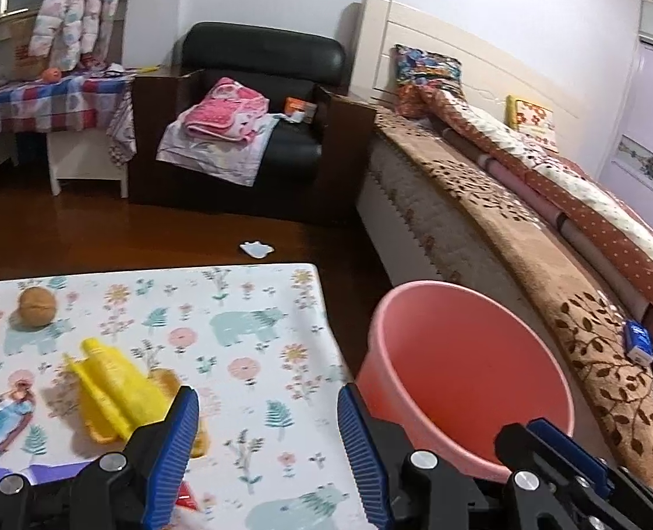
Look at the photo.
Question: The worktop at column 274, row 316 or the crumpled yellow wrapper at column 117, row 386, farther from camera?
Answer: the worktop

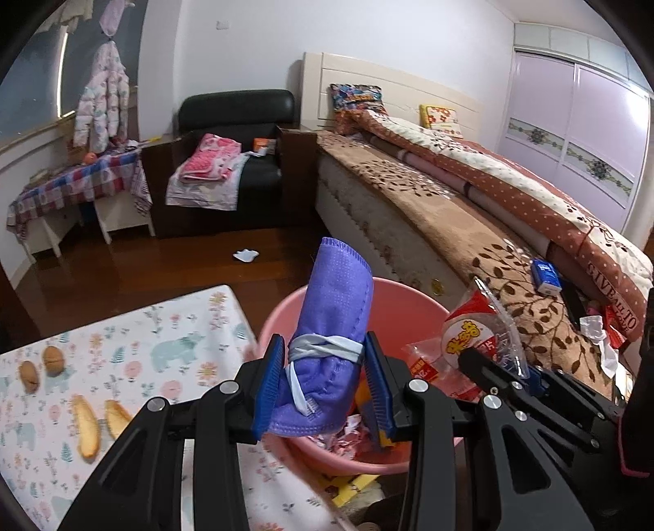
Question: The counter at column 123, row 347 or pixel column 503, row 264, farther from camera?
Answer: pixel column 503, row 264

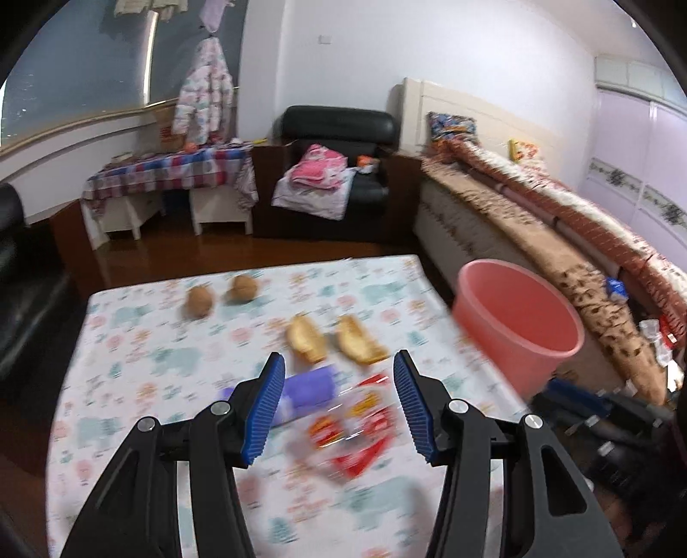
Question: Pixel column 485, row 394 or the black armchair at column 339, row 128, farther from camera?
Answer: the black armchair at column 339, row 128

